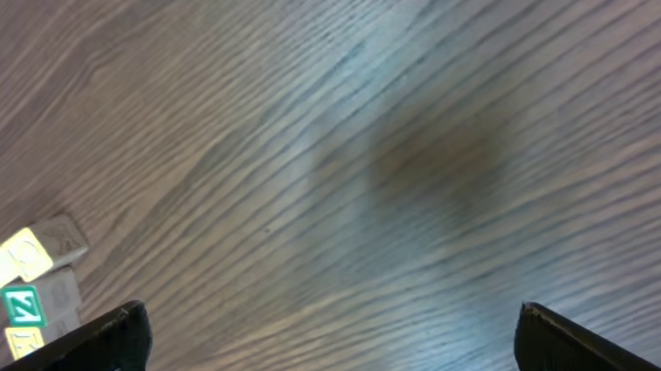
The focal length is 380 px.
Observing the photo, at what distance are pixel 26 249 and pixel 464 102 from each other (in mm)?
287

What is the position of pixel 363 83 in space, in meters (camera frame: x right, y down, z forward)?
(0.019, -0.057, 0.211)

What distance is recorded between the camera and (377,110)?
21.3cm

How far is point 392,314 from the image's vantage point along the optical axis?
23.9 centimetres

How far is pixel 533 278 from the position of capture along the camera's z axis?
21.7cm

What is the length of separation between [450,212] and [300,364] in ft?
0.481

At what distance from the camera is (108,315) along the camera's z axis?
0.266 feet

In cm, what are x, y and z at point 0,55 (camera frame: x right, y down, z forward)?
(-22.2, -8.8, 25.3)

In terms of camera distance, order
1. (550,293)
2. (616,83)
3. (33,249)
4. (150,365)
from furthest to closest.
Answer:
(150,365) → (33,249) → (550,293) → (616,83)

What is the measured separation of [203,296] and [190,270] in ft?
0.069

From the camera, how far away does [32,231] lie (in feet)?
0.793

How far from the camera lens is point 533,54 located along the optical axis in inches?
7.56

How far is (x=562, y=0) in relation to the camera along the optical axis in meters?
0.185

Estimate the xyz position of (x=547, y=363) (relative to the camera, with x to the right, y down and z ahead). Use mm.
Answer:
(47, 39, 82)

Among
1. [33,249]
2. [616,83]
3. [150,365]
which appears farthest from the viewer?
[150,365]

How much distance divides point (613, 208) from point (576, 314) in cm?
6.5

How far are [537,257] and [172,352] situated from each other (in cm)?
25.8

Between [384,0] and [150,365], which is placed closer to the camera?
[384,0]

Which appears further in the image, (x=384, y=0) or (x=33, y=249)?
(x=33, y=249)

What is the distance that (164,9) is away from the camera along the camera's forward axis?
0.224 metres

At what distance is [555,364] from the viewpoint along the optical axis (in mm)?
79

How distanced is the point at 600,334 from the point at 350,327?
14.6 centimetres

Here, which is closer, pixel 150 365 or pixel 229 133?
pixel 229 133
